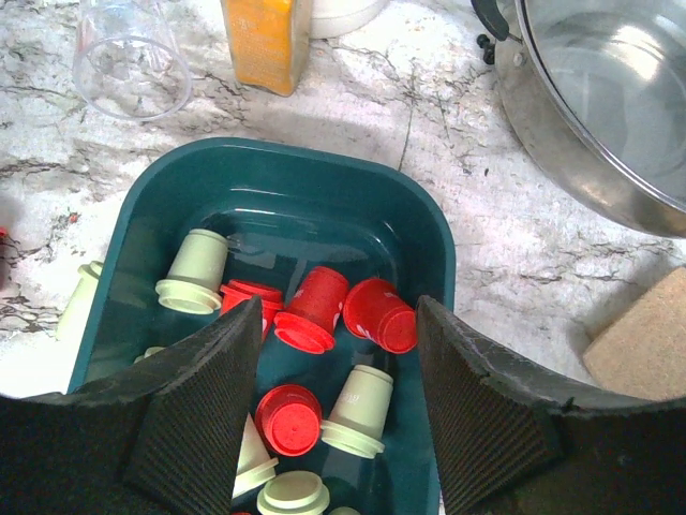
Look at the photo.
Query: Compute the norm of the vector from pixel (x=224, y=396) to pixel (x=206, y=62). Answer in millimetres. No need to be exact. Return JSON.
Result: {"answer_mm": 267}
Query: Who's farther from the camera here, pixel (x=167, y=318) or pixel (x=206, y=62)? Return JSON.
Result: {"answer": "pixel (x=206, y=62)"}
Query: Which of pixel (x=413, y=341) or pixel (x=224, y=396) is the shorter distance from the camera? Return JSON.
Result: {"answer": "pixel (x=224, y=396)"}
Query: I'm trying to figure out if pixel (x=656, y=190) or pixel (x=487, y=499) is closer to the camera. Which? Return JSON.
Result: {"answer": "pixel (x=487, y=499)"}
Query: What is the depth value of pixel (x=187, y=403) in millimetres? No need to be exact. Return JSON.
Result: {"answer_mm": 78}
